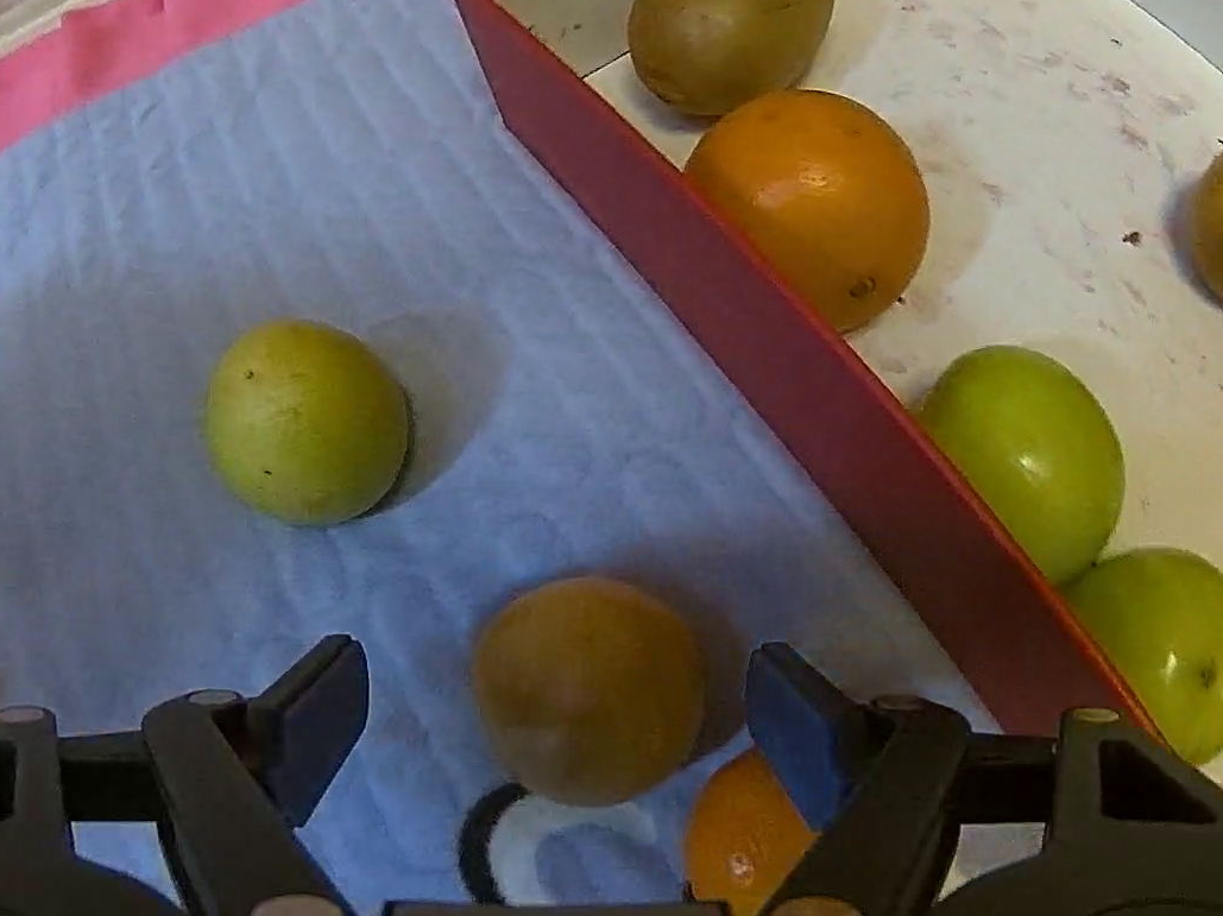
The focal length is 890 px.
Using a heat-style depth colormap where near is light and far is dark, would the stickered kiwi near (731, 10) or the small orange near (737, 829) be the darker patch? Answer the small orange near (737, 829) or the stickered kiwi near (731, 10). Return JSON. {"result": "the stickered kiwi"}
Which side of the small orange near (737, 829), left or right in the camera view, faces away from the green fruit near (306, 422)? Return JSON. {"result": "right"}
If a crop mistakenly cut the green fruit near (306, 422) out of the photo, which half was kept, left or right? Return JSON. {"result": "right"}
